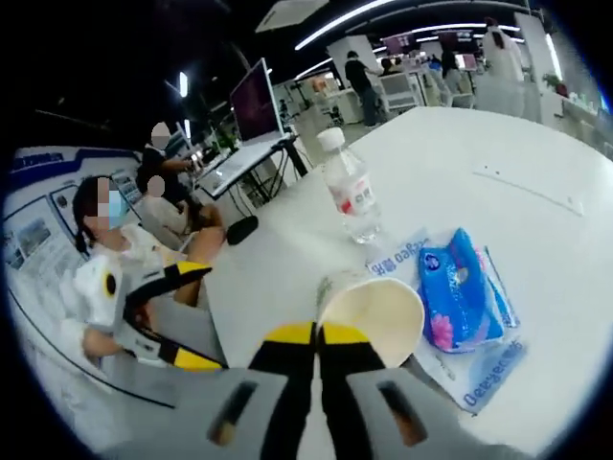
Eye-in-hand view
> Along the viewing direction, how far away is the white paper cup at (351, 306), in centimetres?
13.5 cm
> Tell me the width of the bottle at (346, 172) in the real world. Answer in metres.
0.054 m
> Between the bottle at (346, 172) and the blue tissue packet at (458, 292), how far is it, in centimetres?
19.2 cm
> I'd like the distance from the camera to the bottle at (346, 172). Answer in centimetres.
24.0 cm
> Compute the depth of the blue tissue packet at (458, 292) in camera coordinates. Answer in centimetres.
16.3 cm
